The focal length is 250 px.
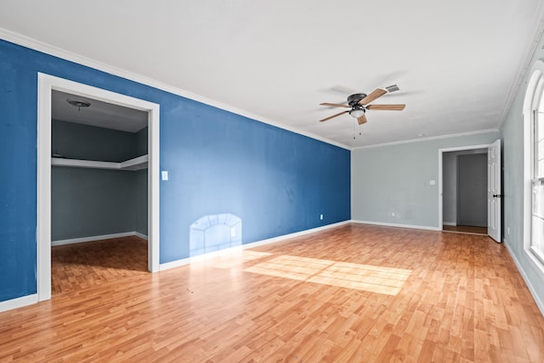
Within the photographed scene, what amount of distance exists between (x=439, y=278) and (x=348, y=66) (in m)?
2.83

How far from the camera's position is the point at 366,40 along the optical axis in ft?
7.98

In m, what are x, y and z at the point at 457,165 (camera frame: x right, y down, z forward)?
(5.79, -0.48, 7.64)

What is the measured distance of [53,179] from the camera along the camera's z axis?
17.3 feet

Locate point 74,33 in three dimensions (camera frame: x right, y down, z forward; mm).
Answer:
(-1851, -1386, 2381)

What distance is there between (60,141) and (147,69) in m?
3.80

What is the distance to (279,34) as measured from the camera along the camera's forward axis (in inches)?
92.5

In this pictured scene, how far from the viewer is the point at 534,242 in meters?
2.84

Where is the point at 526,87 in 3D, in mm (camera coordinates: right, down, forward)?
(2958, -1086, 2858)

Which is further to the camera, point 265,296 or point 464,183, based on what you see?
point 464,183

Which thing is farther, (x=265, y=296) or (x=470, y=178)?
(x=470, y=178)

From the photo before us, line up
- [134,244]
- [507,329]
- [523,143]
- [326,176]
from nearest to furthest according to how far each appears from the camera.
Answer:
[507,329], [523,143], [134,244], [326,176]

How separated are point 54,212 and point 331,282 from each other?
5.75 metres

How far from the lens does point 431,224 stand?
22.0 ft

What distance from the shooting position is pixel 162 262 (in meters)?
3.42

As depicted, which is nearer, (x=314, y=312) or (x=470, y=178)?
(x=314, y=312)

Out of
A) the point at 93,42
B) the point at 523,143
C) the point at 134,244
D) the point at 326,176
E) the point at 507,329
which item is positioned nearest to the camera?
the point at 507,329

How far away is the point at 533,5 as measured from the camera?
1936 millimetres

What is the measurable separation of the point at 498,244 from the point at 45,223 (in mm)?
7256

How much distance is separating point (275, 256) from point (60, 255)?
3.73 m

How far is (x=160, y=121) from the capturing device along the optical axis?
11.4 ft

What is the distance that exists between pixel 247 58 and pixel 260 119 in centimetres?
224

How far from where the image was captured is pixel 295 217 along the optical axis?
5.90 metres
